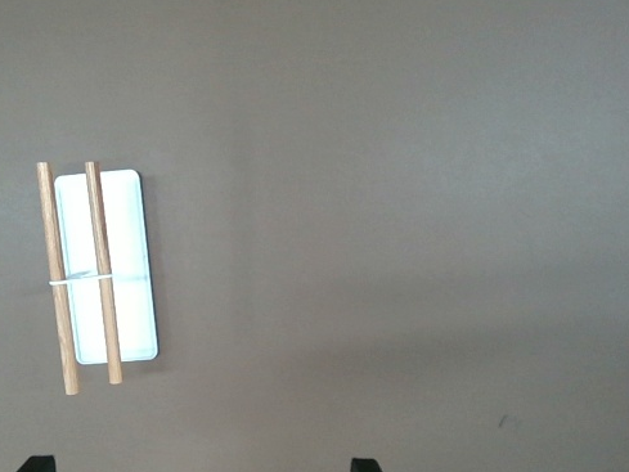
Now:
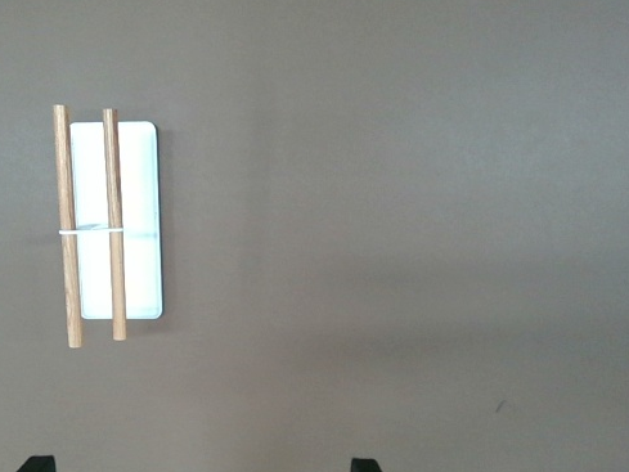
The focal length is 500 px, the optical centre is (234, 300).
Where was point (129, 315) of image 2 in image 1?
[124, 358]
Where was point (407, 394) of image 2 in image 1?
[407, 415]
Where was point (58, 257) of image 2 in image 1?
[52, 306]
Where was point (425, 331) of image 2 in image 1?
[419, 351]
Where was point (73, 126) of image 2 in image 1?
[59, 180]
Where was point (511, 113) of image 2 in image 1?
[480, 134]
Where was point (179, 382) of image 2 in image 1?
[179, 421]
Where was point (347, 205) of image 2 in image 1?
[331, 233]
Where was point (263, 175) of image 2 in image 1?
[245, 211]
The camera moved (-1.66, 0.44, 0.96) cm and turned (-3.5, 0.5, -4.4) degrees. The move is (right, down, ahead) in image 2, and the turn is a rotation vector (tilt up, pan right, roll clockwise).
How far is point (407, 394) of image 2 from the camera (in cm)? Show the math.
Match in image 1: (407, 415)
Lens distortion: small
Without the rotation = (407, 415) rotated by (3.5, -0.5, 4.4) degrees = (392, 395)
Shift in x = 392 - 407 = -15 px
Pixels from centre = 392 - 234 = 158 px
Depth = (focal length · move right - pixels from centre · move ahead) / shift = (500 · (-1.66) - 158 · 0.96) / (-15) = (-830 - 151.68) / (-15) = -981.68 / (-15) = 65.4 cm
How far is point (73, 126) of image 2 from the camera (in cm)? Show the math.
Match in image 1: (59, 180)
Lens distortion: small
Without the rotation = (59, 180) rotated by (3.5, -0.5, 4.4) degrees = (62, 133)
Shift in x = 62 - 73 = -11 px
Pixels from centre = 62 - 234 = -172 px
Depth = (focal length · move right - pixels from centre · move ahead) / shift = (500 · (-1.66) - (-172) · 0.96) / (-11) = (-830 - (-165.12)) / (-11) = -664.88 / (-11) = 60.4 cm
